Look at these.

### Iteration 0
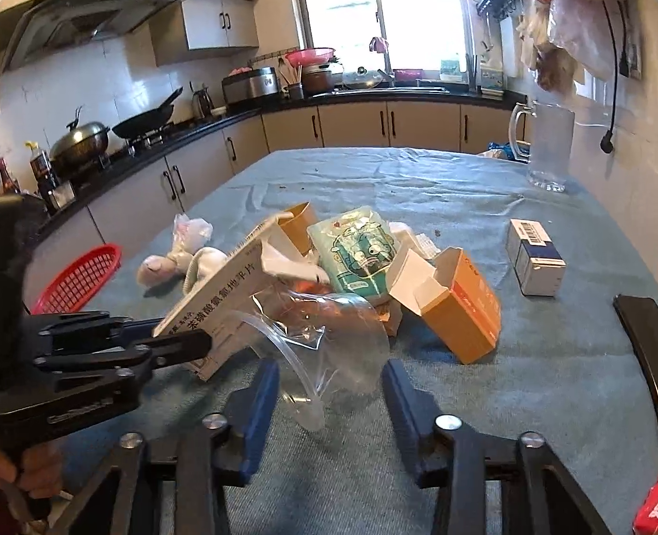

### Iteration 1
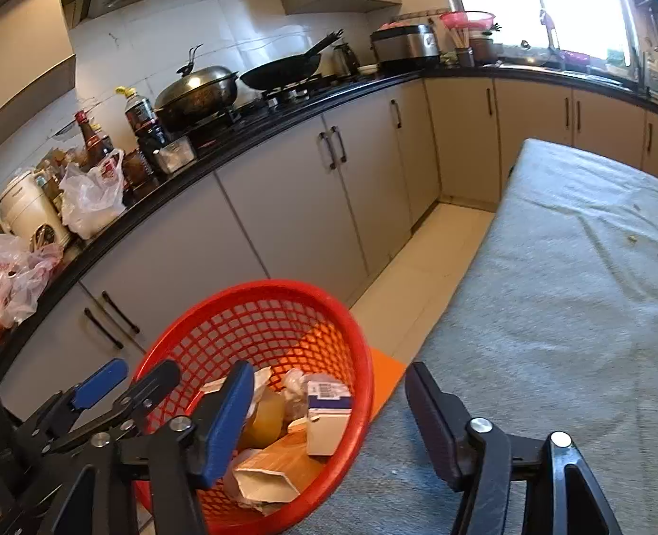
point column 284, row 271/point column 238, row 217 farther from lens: Point column 284, row 271
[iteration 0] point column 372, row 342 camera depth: 0.16 metres
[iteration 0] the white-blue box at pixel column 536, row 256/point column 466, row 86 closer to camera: The white-blue box at pixel column 536, row 256
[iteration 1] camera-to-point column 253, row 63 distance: 1.09 metres
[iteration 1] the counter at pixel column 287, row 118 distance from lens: 0.72 metres
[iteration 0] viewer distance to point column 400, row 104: 1.26 metres
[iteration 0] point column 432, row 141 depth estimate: 1.32 metres
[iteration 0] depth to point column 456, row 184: 0.40 metres
